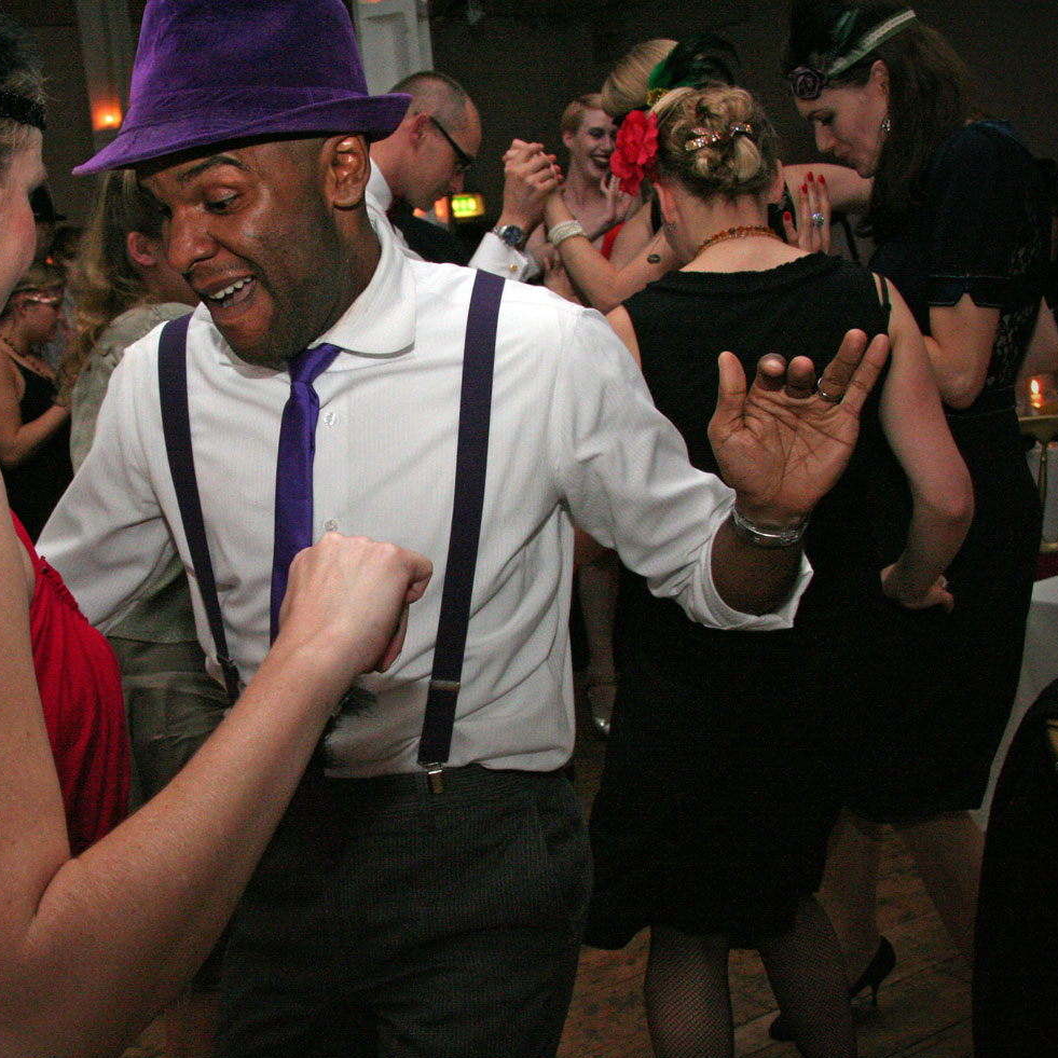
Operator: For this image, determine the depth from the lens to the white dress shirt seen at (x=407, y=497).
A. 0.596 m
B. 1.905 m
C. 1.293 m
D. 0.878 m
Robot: C.
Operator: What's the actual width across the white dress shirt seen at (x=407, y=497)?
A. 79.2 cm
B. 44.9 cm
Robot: B.
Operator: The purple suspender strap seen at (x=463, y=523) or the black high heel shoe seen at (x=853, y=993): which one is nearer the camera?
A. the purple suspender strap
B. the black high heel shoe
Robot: A.
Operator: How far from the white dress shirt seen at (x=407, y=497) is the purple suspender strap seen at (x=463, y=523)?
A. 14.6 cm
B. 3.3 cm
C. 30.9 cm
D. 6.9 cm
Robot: D.
